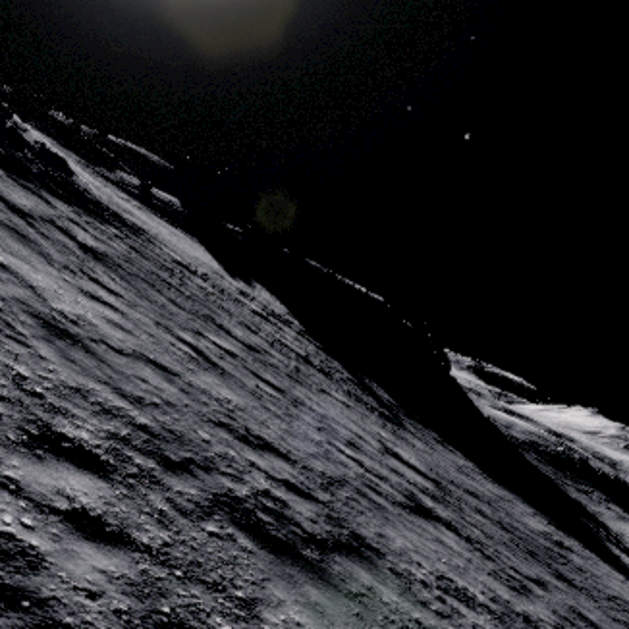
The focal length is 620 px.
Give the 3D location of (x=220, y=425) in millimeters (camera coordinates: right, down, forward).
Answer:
(-1385, 1638, 9058)

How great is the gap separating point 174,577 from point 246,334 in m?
12.4

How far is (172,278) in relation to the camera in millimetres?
17880

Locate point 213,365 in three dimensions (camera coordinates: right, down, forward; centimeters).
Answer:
(-198, 100, 1195)

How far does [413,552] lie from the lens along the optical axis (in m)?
9.40

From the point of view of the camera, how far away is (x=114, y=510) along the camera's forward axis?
5322 mm

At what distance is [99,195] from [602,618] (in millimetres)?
21394

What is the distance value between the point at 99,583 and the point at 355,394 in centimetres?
1615

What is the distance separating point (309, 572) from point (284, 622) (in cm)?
120

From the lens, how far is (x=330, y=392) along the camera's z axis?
57.6 ft

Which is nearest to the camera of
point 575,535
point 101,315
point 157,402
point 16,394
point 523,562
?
point 16,394

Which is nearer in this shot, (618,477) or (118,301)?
(118,301)

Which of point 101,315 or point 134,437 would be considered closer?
point 134,437

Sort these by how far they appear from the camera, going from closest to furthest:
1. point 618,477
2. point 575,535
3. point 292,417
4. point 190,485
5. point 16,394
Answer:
point 16,394
point 190,485
point 292,417
point 575,535
point 618,477

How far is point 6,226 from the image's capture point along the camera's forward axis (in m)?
11.2

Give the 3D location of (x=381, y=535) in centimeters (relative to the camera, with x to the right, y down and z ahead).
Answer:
(97, 326, 916)

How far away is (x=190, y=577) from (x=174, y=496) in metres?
1.21

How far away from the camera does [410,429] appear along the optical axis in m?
20.9

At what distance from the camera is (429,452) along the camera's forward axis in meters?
19.0

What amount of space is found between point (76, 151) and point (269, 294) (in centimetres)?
1906

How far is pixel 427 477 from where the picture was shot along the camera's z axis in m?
15.3

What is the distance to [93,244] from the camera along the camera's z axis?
14.9 metres
